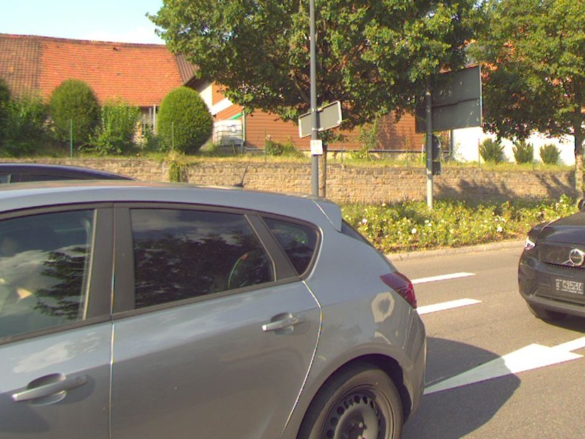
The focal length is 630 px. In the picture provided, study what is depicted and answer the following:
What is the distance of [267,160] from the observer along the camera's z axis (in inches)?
929

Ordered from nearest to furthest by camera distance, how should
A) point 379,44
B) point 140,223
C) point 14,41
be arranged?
point 140,223 < point 379,44 < point 14,41

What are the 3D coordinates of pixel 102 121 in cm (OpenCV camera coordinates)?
(-662, -337, 2274)

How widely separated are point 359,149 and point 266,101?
14.0 m

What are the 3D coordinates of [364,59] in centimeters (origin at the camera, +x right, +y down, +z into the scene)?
(154, -328, 1319)

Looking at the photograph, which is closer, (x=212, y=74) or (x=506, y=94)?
(x=212, y=74)

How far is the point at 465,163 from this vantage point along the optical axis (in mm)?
28734

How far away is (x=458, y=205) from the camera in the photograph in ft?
53.4

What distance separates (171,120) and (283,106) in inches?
406

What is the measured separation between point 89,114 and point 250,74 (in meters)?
10.0

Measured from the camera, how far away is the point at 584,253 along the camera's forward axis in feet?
17.8

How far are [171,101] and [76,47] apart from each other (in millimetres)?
23083

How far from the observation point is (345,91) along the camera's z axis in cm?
1480

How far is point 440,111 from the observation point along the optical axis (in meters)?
15.5

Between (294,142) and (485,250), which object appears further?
(294,142)

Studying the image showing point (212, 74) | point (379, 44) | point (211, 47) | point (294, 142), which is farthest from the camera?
point (294, 142)

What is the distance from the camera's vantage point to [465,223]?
1419 centimetres

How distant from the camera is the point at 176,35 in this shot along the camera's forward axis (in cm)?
1384

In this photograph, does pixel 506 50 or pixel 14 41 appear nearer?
pixel 506 50

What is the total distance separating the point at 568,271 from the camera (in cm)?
549

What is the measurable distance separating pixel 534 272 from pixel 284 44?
9.04 meters

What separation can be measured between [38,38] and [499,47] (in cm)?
3442

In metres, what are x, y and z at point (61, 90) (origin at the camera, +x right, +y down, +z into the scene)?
(-7.92, -4.32, 22.38)
